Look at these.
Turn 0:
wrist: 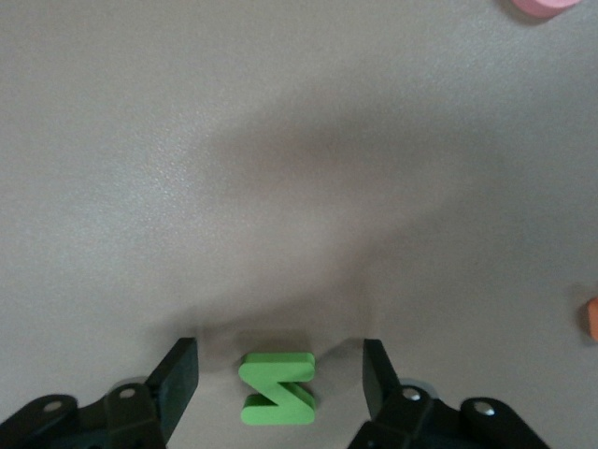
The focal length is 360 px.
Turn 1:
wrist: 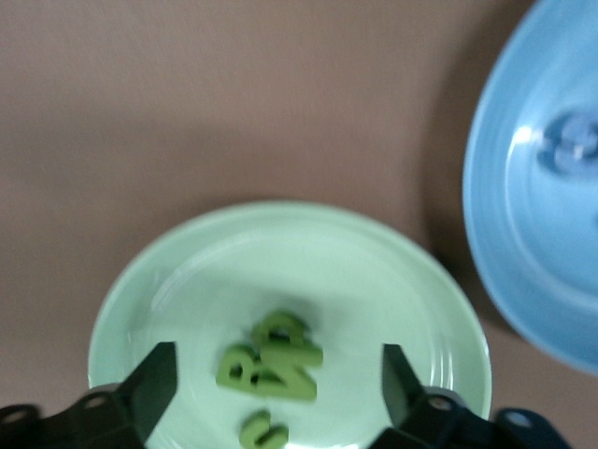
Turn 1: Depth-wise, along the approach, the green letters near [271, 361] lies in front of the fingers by 2 cm.
